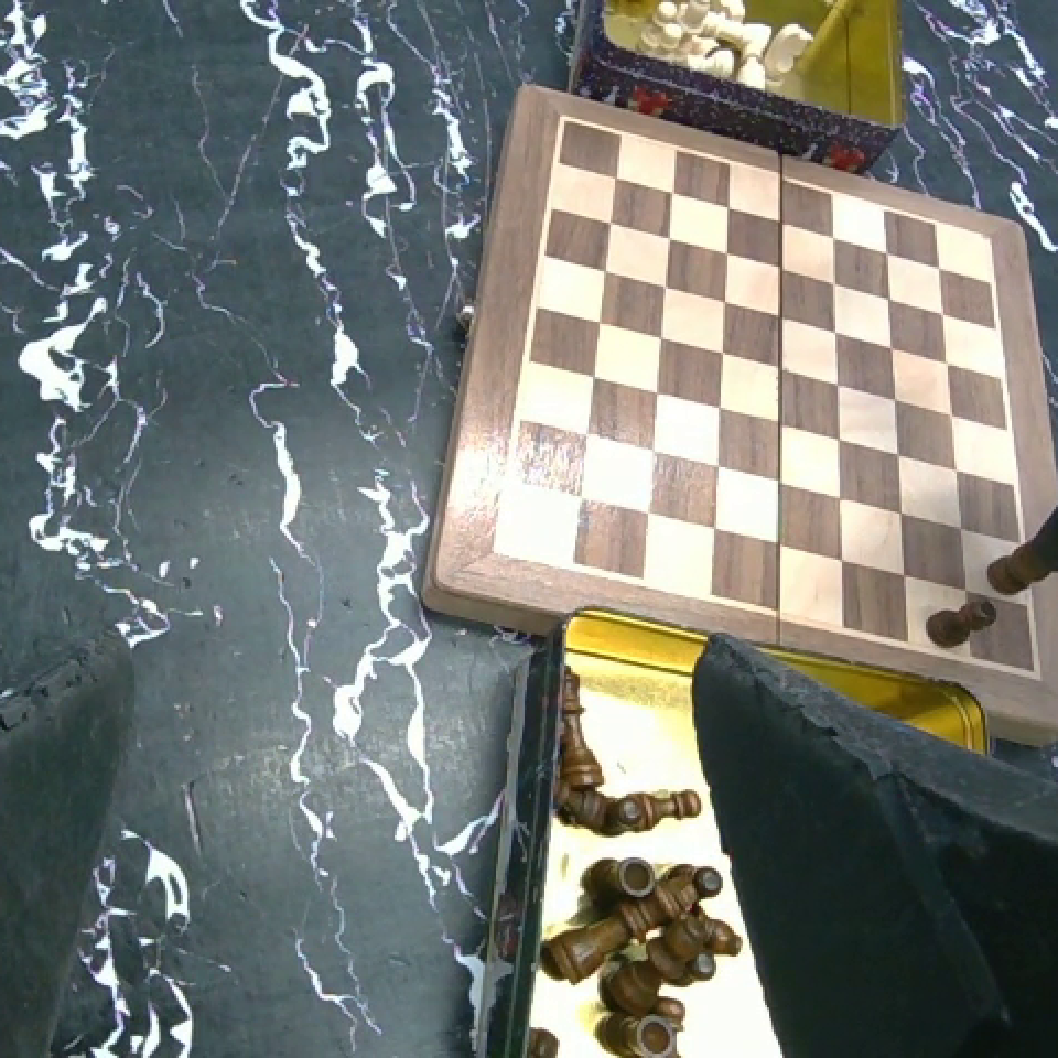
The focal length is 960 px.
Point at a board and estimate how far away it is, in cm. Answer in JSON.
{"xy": [750, 446], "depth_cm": 42.1}
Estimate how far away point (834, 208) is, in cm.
49.3
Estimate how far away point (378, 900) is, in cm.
34.3
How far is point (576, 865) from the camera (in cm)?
35.6
